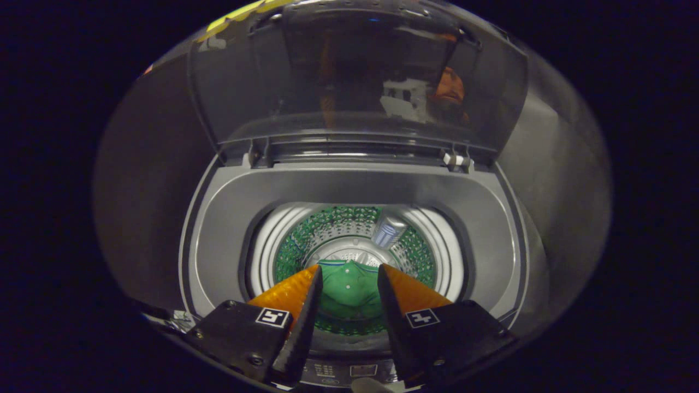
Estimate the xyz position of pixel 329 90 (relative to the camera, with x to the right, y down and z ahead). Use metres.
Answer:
(-0.025, -0.125, 0.144)

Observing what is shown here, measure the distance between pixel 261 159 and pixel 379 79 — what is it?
0.16m

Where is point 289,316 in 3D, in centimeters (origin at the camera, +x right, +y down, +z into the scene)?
(-3.3, 6.9, 6.6)

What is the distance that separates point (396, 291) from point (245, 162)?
21.1cm

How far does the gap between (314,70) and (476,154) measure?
8.54 inches

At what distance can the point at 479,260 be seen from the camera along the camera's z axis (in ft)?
0.48

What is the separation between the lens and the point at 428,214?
0.713 feet

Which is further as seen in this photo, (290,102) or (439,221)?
(439,221)

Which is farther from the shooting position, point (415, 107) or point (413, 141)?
point (413, 141)

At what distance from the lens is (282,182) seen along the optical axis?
18.4cm

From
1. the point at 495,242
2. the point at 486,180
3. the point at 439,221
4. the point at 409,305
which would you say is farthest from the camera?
the point at 439,221

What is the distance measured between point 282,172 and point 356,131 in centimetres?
9.5

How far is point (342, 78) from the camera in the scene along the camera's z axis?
132 mm

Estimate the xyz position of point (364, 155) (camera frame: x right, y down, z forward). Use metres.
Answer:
(0.011, -0.056, 0.192)

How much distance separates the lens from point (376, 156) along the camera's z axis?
191 mm

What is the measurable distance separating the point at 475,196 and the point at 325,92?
0.21m

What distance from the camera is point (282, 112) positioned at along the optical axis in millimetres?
164

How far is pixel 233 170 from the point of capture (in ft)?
0.57

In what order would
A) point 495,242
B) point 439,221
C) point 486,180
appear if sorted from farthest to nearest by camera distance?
point 439,221 → point 486,180 → point 495,242

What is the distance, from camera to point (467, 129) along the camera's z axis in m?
0.16

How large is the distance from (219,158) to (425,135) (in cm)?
26.3

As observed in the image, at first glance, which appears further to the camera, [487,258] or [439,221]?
[439,221]

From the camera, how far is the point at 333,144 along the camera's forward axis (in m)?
0.19
